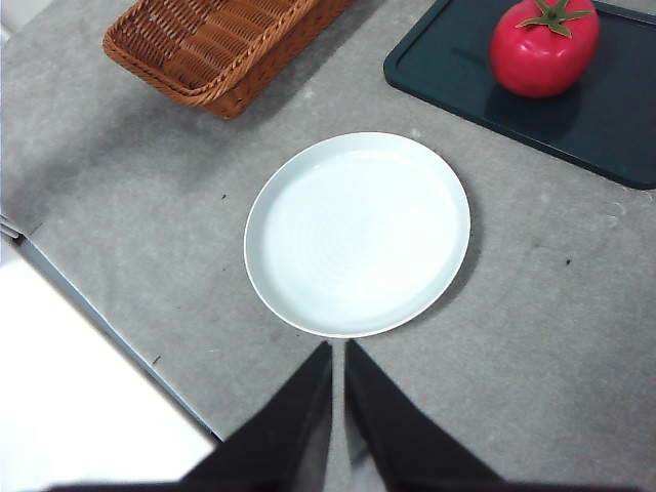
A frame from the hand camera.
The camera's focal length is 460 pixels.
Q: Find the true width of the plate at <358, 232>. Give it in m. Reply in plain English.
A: For the plate at <358, 232>, the width is 0.185 metres.
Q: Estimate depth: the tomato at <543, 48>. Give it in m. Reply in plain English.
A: Measured from the camera, the tomato at <543, 48> is 0.346 metres away.
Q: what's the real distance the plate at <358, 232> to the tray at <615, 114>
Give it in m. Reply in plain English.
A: The direct distance between the plate at <358, 232> and the tray at <615, 114> works out to 0.227 metres.
